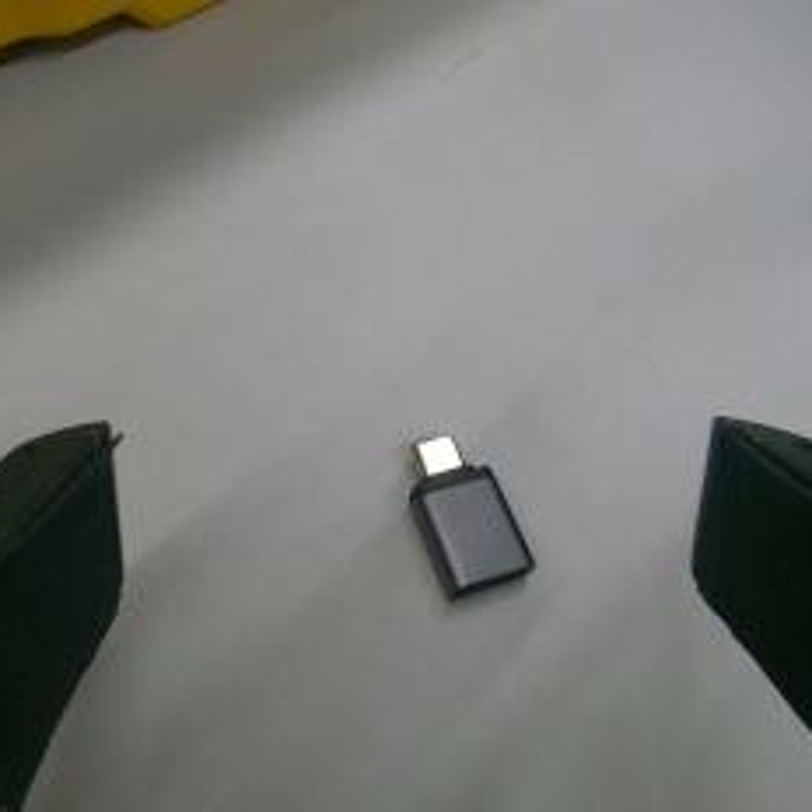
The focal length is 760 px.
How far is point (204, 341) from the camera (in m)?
0.140
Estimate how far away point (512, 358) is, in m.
0.144
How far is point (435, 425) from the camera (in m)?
0.135
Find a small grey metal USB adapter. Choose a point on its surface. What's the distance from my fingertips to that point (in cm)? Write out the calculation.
Where the fingertips would meet: at (395, 470), depth ≈ 11.4 cm
Small grey metal USB adapter: at (460, 509), depth ≈ 12.2 cm
Forward = object depth - fingertip depth = 12.2 - 11.4 = 0.8 cm
Right of the fingertips ≈ 1.1 cm
Down from the fingertips ≈ 0.7 cm
Total distance = √(forward² + right² + down²) = √(0.8² + 1.1² + 0.7²) = 1.5 cm
